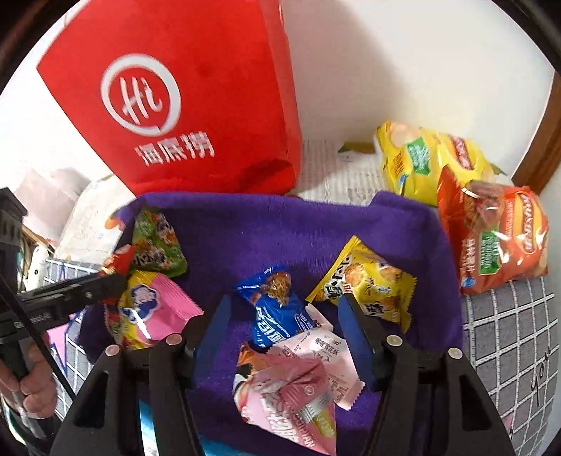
Query: The spot at (391, 77) or the spot at (343, 407), farther from camera?
Result: The spot at (391, 77).
Query: what depth is the spot at (307, 254) at
(in millimetres)
Result: ~198 millimeters.
Query: The spot at (405, 130) is how far from the camera? (in millimetres)
Result: ~207 millimeters.
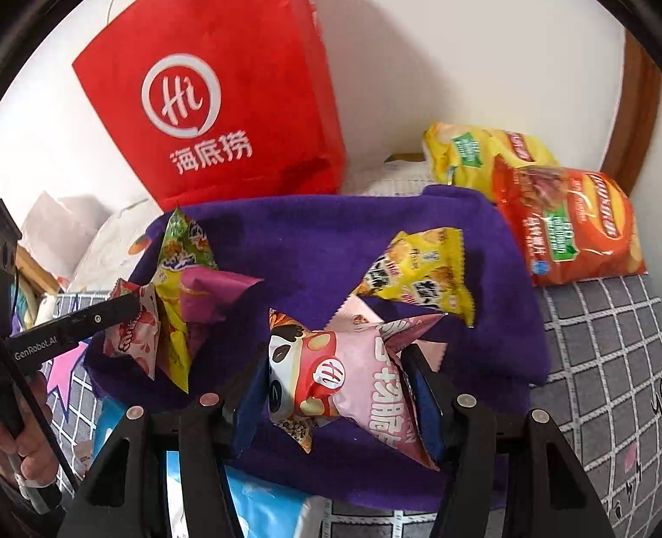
Query: The spot at (367, 424) or the spot at (129, 306), farther from camera?
Result: The spot at (129, 306).
Query: what depth is the spot at (401, 386) at
(in millimetres)
Result: ~88 millimeters.
Query: The spot at (357, 89) is how far from the camera? (in millimetres)
Result: ~264 millimeters.
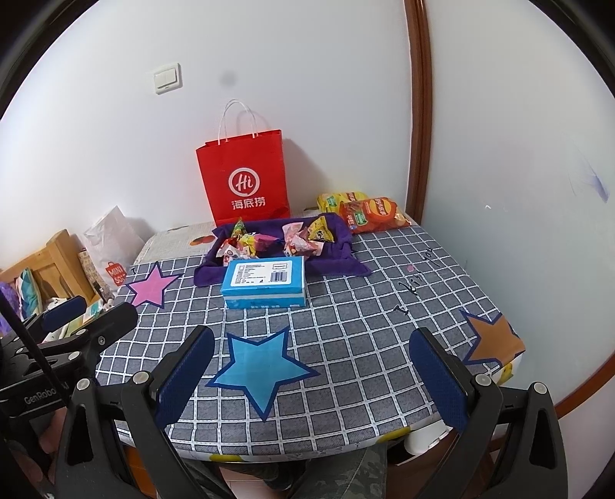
Query: The spot at (145, 276) or the spot at (283, 433), farther from camera?
Result: The spot at (145, 276).
Query: what depth is the spot at (114, 256) at
(in millimetres)
Result: ~588 millimeters.
Query: The spot at (369, 145) is how far from the camera? (in millimetres)
Result: ~709 millimeters.
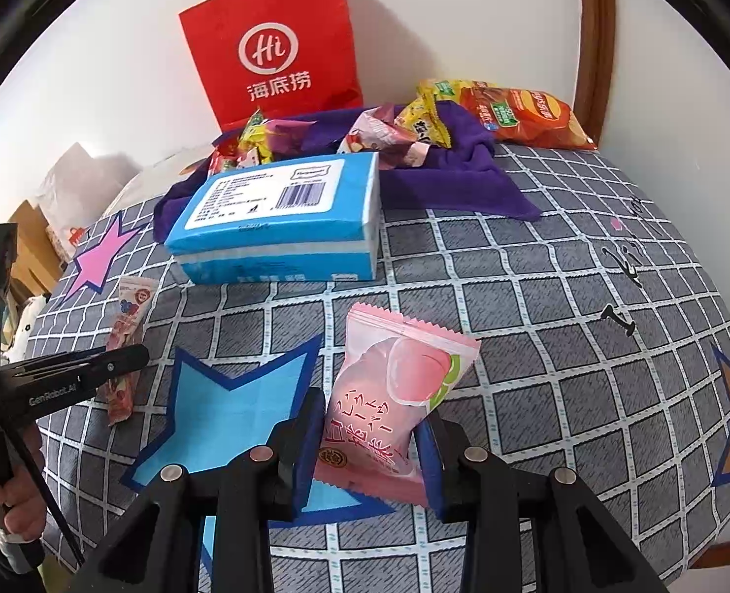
Query: The spot at (382, 273) or the spot at (434, 521), farther from camera?
Result: The spot at (382, 273).
Query: what depth is the spot at (592, 435) at
(in millimetres)
Result: ~120 millimeters.
Query: The spot at (225, 334) is how far from the camera? (in millimetres)
Result: ~196 millimeters.
